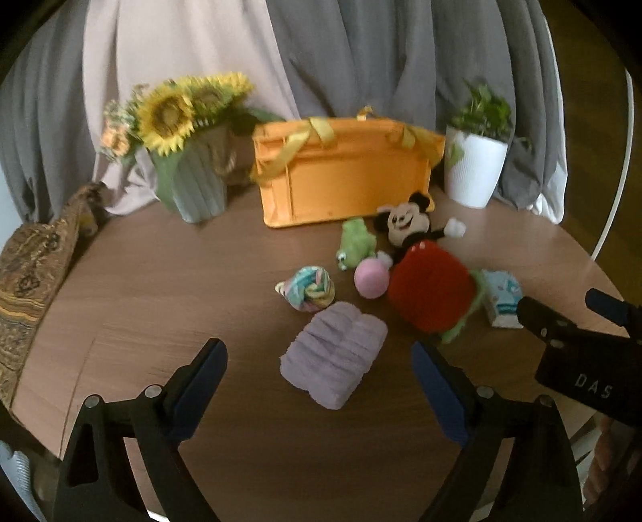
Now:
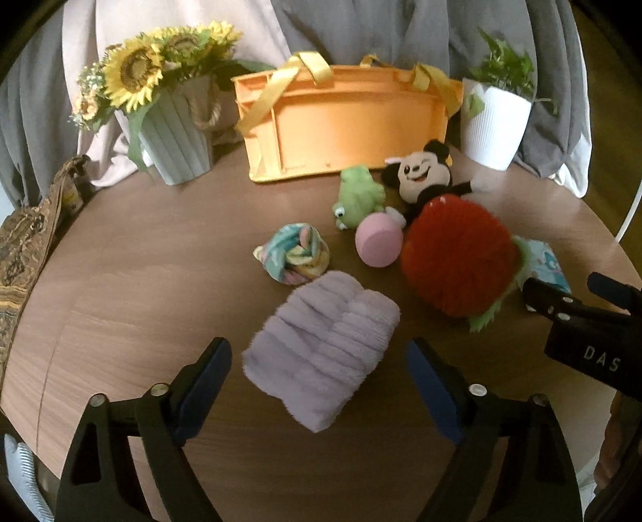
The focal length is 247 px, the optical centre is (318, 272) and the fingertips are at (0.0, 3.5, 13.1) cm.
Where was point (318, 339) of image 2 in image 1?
[333, 345]
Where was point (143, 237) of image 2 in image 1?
[168, 268]
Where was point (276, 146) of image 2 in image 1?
[288, 197]
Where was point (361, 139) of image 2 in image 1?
[357, 192]
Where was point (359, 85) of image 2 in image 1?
[357, 146]
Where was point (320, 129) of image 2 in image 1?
[324, 183]
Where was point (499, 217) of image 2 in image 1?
[461, 258]
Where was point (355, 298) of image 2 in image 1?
[356, 319]
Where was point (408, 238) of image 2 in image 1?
[394, 275]
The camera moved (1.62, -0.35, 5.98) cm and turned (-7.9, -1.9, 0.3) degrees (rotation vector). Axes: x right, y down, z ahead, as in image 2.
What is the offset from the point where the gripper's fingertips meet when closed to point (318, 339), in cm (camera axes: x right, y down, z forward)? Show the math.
In image 1: (333, 345)
Lens distortion: small
With the camera's turn undone = (333, 345) rotated by (7.9, 1.9, -0.3) degrees = (341, 309)
Disparity in y = 309 - 339 = -30 px
Pixels from centre = 309 - 272 = 37 px
Depth = (focal length * move down - pixels from centre * move ahead) / disparity = (247 * (-0.35) - 37 * 5.98) / (-30) = (-86.45 - 221.26) / (-30) = -307.71 / (-30) = 10.3 cm
Right of the camera = (x - centre x) * depth / focal length = (318 - 318) * 10.3 / 247 = 0.0 cm
Down from the camera = (y - centre y) * depth / focal length = (339 - 272) * 10.3 / 247 = 2.8 cm
Offset = (right, down, depth) - fingertips = (0.0, 2.8, 10.3) - (0.0, 3.5, 13.1) = (0.0, -0.7, -2.8) cm
Between the fingers? maybe
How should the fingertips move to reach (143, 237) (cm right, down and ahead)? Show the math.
In image 1: (168, 268)
Lens distortion: too large to triangulate
Depth ~ 24.8 cm
Right of the camera ~ -21.7 cm
Down from the camera ~ -4.3 cm
Offset = (right, down, depth) - fingertips = (-21.7, -4.3, 24.8) - (0.0, 3.5, 13.1) = (-21.7, -7.8, 11.7) cm
Between the fingers? no
